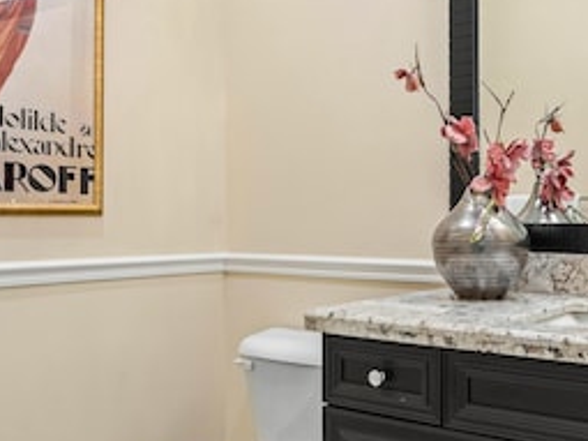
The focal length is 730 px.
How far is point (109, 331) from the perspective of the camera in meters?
2.29

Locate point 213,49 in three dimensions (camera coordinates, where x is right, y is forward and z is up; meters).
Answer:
(-0.25, 2.56, 0.57)

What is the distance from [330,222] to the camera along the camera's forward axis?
2233 millimetres

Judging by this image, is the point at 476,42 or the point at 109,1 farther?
the point at 109,1

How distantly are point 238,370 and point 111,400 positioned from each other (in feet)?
1.41

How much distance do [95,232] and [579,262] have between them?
1.38 metres

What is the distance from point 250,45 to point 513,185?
111 centimetres

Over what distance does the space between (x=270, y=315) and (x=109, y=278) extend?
49cm

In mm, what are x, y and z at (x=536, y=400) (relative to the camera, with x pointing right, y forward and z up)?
(407, 1168, -304)

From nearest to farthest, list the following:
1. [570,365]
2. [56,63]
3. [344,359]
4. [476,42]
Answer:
[570,365] → [344,359] → [476,42] → [56,63]

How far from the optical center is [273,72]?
240 cm

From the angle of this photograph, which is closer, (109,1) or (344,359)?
(344,359)

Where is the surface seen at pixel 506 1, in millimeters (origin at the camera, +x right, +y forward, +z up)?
(545, 1796, 565)

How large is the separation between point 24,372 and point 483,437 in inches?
53.2

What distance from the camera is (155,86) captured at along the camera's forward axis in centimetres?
240

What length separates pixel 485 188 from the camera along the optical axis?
1575 mm

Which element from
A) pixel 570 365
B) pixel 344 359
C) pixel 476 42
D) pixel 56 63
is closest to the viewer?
pixel 570 365

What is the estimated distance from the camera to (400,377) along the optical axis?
138cm

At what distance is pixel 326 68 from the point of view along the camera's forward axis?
2.23 meters

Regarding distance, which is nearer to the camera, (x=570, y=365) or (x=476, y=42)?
(x=570, y=365)

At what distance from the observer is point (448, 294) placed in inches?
67.7

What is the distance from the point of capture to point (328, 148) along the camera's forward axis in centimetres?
223

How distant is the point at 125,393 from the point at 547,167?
1.43 meters
